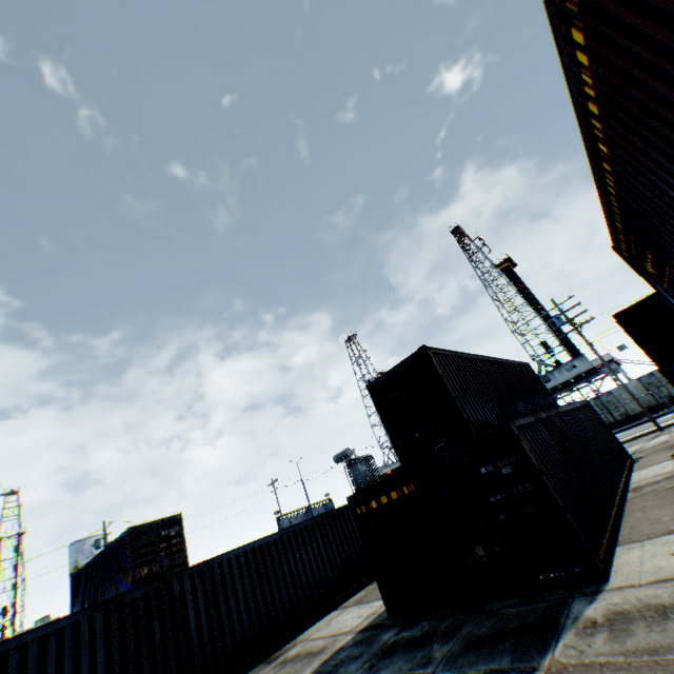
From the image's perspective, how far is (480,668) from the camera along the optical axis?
4953 millimetres

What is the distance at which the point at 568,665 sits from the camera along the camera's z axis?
13.9 ft

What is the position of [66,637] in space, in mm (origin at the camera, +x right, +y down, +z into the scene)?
(-6087, 6775, 7594)

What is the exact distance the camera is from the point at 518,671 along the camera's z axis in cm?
453

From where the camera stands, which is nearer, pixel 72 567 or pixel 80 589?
pixel 80 589

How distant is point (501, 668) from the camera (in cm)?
475

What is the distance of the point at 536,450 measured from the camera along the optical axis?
293 inches

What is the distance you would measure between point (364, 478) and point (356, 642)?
21.9 meters

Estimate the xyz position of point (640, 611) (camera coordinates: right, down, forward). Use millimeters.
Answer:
(4198, 3790, 4656)

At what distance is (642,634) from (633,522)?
4843 millimetres

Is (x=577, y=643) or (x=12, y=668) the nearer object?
(x=577, y=643)

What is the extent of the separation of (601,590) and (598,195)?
7.16m

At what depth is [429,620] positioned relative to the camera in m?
7.41

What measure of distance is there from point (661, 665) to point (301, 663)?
764cm

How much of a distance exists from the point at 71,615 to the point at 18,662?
3.22 feet

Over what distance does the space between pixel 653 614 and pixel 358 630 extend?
6.84 meters

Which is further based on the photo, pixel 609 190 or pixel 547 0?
pixel 609 190

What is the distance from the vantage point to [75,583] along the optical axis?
22.4 m

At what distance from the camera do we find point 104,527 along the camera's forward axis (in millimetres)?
28938

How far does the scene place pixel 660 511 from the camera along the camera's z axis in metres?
7.84

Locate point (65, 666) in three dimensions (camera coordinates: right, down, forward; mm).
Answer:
(-5922, 7187, 7359)

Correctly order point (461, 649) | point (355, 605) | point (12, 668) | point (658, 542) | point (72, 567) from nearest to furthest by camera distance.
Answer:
point (461, 649) < point (658, 542) < point (12, 668) < point (355, 605) < point (72, 567)

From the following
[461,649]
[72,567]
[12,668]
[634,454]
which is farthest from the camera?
[72,567]
